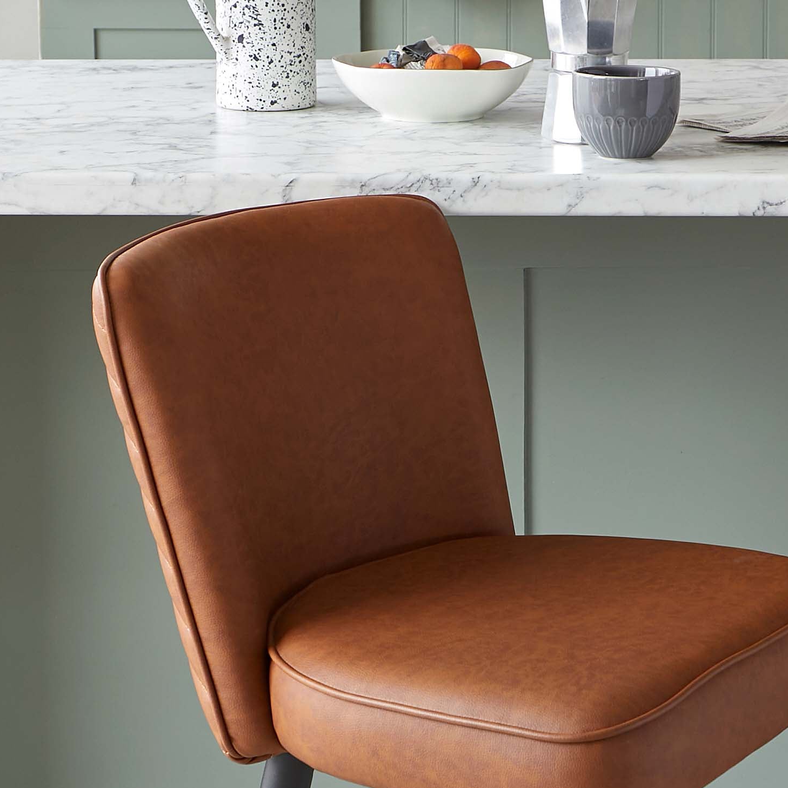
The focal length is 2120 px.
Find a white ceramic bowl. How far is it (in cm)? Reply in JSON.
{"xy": [432, 88], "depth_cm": 236.7}
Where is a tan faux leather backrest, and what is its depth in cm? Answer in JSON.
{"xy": [292, 416], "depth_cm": 188.1}
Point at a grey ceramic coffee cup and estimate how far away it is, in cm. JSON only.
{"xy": [626, 108], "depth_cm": 211.8}
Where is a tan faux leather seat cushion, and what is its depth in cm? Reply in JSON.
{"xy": [558, 673], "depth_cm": 168.7}
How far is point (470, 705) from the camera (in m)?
1.67
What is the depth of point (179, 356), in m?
1.77
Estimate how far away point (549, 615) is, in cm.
180.9
